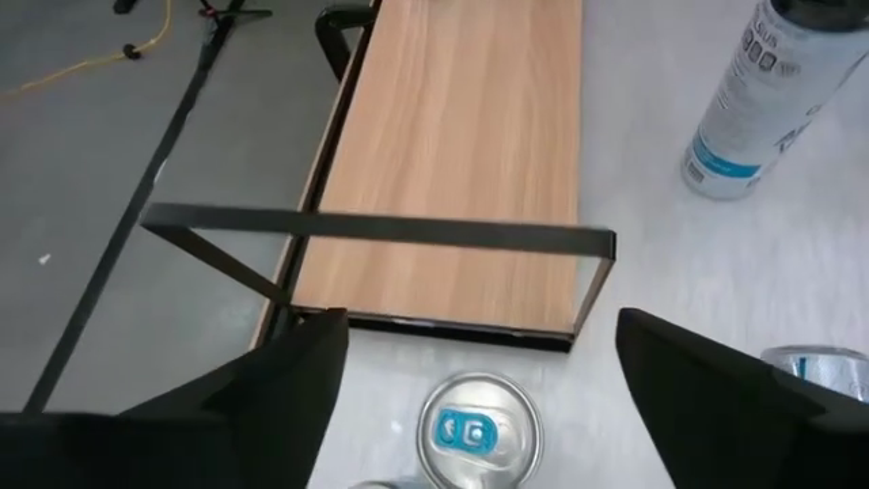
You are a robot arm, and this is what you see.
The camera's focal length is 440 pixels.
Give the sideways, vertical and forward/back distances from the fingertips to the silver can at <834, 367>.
0.198 m to the right, 0.081 m down and 0.098 m forward

